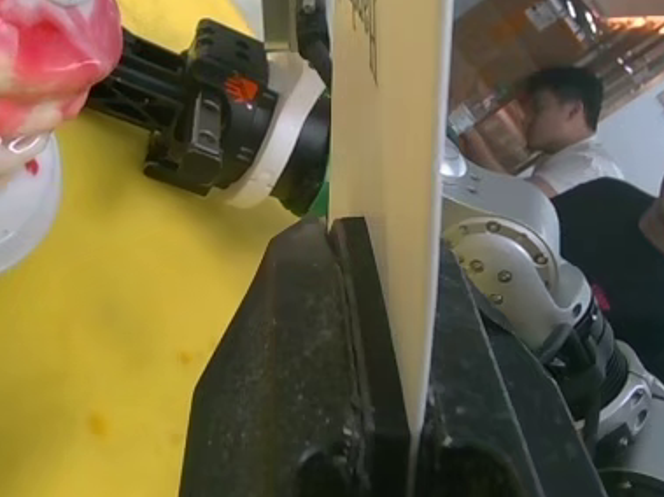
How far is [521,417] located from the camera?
6.5 cm

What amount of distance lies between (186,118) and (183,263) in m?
0.055

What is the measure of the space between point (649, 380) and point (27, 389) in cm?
27.5

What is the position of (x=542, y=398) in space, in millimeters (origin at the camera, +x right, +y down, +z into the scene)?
(20, 14, 68)

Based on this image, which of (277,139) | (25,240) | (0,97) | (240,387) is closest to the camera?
(240,387)

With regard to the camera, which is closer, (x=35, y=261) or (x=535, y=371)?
(x=535, y=371)

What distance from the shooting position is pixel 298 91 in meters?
0.255

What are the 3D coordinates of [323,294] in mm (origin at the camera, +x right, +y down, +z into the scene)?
(-1, 5, 71)

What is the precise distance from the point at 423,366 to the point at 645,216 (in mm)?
1047

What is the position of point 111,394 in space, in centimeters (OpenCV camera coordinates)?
(-6.3, 4.2, 20.0)

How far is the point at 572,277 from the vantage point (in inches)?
10.85

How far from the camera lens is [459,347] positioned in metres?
0.066

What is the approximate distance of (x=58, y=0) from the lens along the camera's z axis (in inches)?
5.94

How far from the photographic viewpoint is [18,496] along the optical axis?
0.161m

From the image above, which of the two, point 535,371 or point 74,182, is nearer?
point 535,371

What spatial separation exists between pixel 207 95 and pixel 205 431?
0.210 m

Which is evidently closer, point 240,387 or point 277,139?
point 240,387

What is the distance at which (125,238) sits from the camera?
0.794ft

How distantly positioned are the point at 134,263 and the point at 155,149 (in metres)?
0.056

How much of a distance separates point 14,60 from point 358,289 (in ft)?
0.360

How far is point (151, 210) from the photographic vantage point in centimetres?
26.4

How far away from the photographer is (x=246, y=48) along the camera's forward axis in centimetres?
27.3

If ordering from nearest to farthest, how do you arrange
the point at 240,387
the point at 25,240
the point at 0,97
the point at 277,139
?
the point at 240,387
the point at 0,97
the point at 25,240
the point at 277,139
